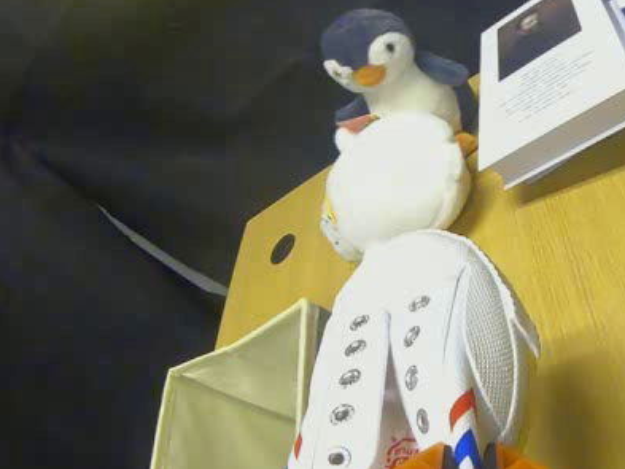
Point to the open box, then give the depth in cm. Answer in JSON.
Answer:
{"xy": [225, 447], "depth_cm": 39.4}

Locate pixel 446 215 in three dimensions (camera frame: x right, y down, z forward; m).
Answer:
(0.126, -0.021, 0.483)

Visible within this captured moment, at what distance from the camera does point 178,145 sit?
96.0 cm

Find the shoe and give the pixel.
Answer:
(414,368)

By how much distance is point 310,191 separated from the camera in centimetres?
85.8

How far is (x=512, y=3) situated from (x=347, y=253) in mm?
489

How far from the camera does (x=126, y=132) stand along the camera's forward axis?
3.102ft

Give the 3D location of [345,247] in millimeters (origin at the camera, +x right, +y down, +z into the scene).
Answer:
(35, 15, 557)

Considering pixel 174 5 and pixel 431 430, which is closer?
pixel 431 430

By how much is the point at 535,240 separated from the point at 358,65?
279mm

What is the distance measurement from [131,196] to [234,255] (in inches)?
10.90

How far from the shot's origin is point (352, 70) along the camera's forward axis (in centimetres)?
53.5

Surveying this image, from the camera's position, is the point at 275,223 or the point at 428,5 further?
the point at 275,223

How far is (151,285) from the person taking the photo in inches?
44.54

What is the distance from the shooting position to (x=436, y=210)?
0.48 metres

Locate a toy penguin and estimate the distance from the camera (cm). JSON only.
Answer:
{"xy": [411, 91], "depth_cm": 55.0}

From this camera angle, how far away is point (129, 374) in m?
1.01

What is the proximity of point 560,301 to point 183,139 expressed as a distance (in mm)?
769

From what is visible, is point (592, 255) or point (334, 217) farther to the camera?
point (334, 217)

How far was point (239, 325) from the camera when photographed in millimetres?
782
